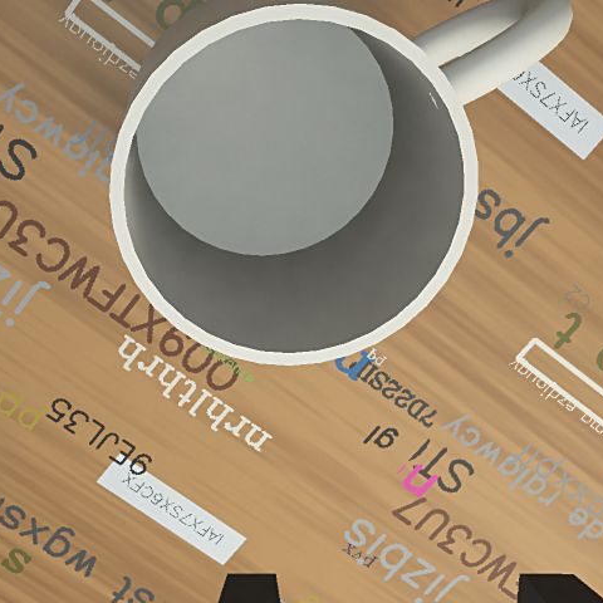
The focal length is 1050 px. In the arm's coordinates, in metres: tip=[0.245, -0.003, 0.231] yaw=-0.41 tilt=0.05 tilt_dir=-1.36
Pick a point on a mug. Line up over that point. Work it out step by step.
Mug: at (308, 167)
Spot straight below the gripper: (263, 197)
Gap right in the picture ≈ 0.013 m
Gap up in the picture ≈ 0.008 m
Picture right, in the arm's axes = (cos(yaw), sin(yaw)) = (cos(-0.41), sin(-0.41)) = (0.917, -0.399)
Picture up, in the arm's axes = (-sin(yaw), cos(yaw)) = (0.399, 0.917)
Move = gap right × picture right + gap up × picture up = 0.013 × (0.917, -0.399) + 0.008 × (0.399, 0.917) = (0.015, 0.002) m
New position = tip + move = (0.245, -0.003) + (0.015, 0.002) = (0.260, -0.001) m
Length of the move = √(0.015² + 0.002²) = 0.015 m
Lined up already (within 0.02 m)? 0.015 < 0.02, so yes
